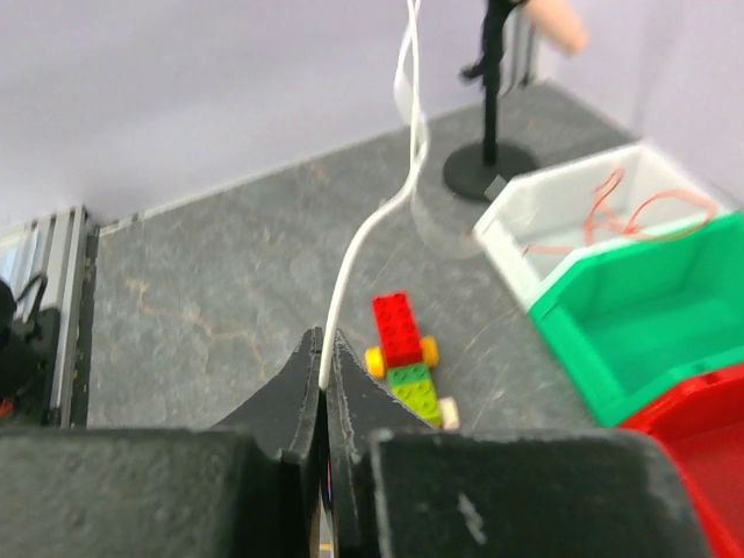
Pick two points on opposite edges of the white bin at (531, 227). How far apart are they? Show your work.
Real span ≈ 19.1 cm
Edges: (490, 259), (679, 167)
Span in the image = √((679 - 490)² + (259 - 167)²) = 210 px
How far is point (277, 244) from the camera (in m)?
0.619
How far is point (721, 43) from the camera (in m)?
0.493
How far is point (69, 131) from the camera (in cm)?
68.7
